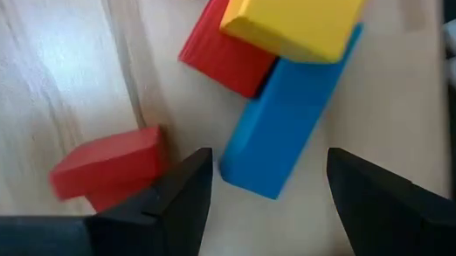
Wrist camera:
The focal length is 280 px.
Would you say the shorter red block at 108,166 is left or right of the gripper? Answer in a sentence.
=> Compared with the jaws, the shorter red block at 108,166 is off to the left.
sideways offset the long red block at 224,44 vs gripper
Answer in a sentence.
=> The arm's lateral step to align the jaws with the long red block at 224,44 is 1.5 centimeters to the left.
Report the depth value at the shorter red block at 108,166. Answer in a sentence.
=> The shorter red block at 108,166 appears at a camera distance of 8.0 centimeters.
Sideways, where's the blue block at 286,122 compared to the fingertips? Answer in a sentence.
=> Measured left/right from the fingertips, the blue block at 286,122 sits 0.6 centimeters to the right.
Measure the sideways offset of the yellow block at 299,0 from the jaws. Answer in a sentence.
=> Seen from the wrist camera, the yellow block at 299,0 is offset from the fingertips by 0.3 centimeters to the right.
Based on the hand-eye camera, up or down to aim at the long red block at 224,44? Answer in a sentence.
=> For the jaws to point directly at the long red block at 224,44, the camera frame direction is up.
